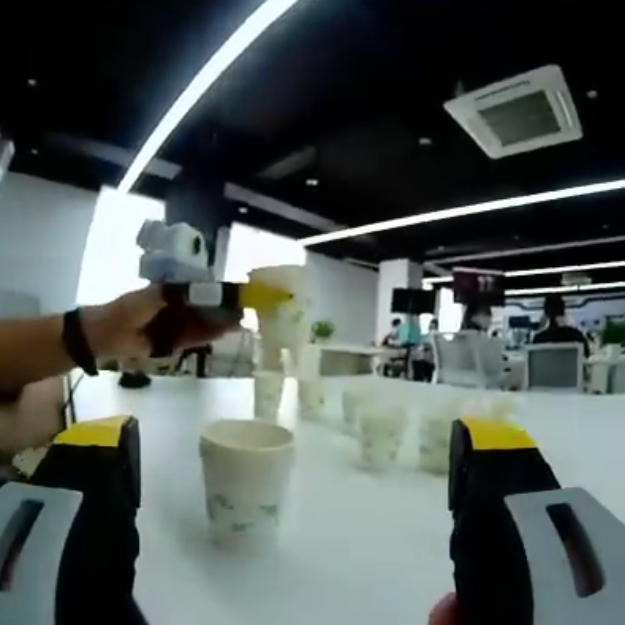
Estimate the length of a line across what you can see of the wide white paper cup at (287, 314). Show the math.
Physical size: about 5.0 cm
Edges: (258, 319), (310, 311)
Apparent size = sqrt((310 - 258)^2 + (319 - 311)^2) = 53 px
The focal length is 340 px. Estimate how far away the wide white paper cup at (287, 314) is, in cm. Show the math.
Depth = focal length * physical size / apparent size = 340 * 5.0 / 53 = 32.1 cm
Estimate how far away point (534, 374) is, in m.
1.666
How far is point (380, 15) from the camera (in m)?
1.610
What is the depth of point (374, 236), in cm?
595.6
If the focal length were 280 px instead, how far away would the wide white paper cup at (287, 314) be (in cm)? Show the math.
Depth = focal length * physical size / apparent size = 280 * 5.0 / 53 = 26.4 cm
